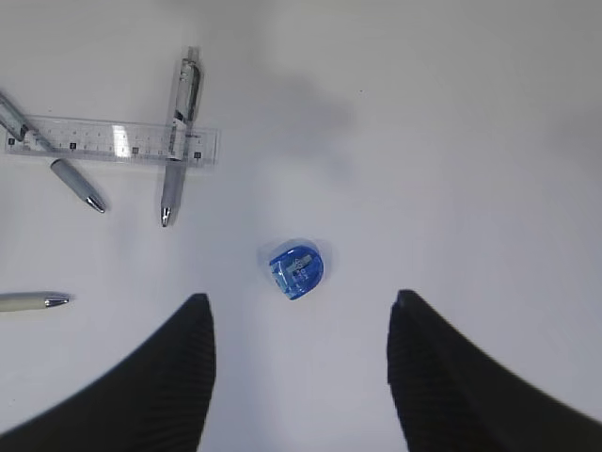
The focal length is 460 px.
7.9 cm wide hole, the blue sharpener pass or not -> yes
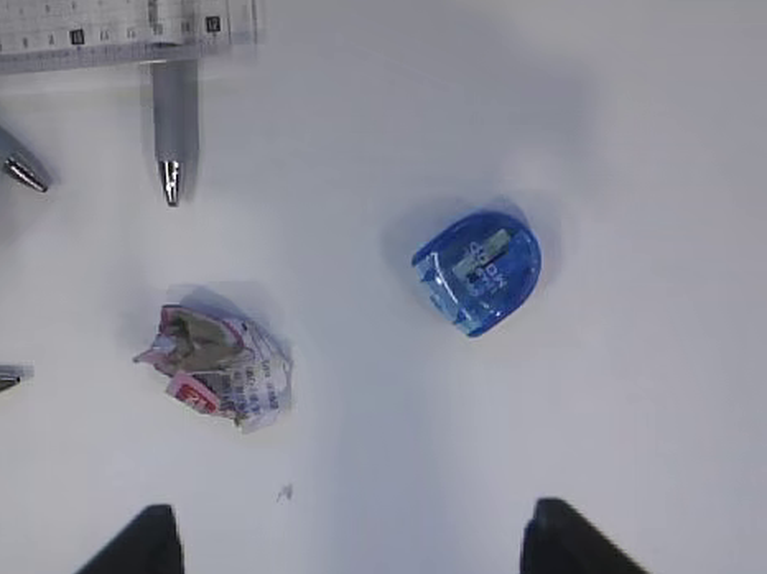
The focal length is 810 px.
2 cm wide hole, the paper ball pass or not -> no
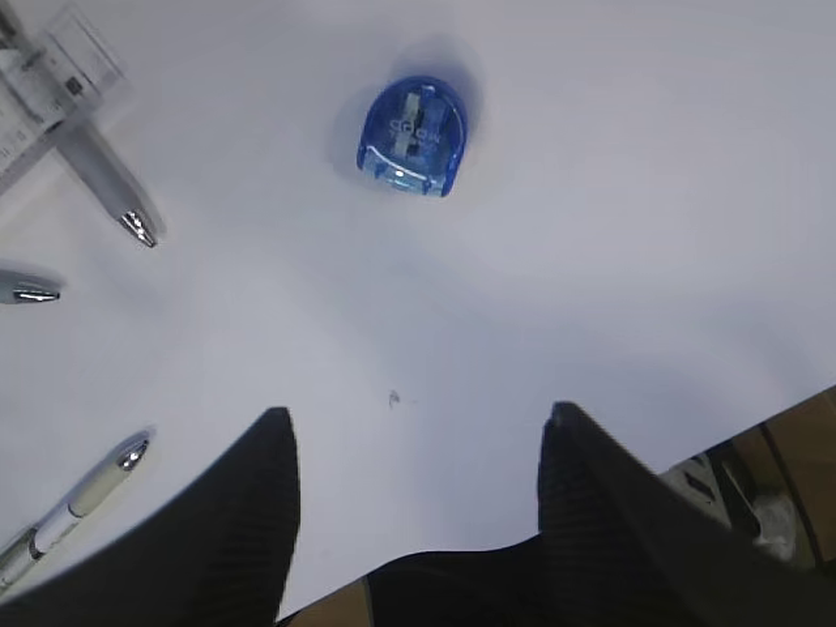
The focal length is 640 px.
6 cm wide hole, the blue pencil sharpener pass or not -> yes
